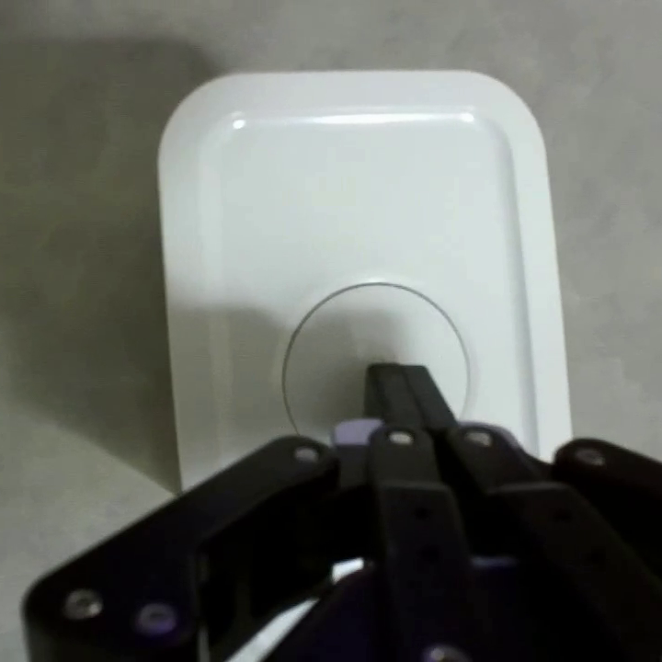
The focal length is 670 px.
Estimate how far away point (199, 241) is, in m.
0.164
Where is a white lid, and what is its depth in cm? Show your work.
Location: (365, 201)
Endpoints: (166, 285), (556, 253)
Span in pixels = √((556 − 166)² + (285 − 253)²) = 391 px
Actual span ≈ 10.4 cm
Depth = focal length × actual span ÷ span in pixels = 670 × 10.4 ÷ 391 = 17.8 cm
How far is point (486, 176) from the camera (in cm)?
18.0
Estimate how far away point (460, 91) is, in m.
0.178
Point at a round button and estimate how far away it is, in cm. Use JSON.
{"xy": [337, 345], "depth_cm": 17.1}
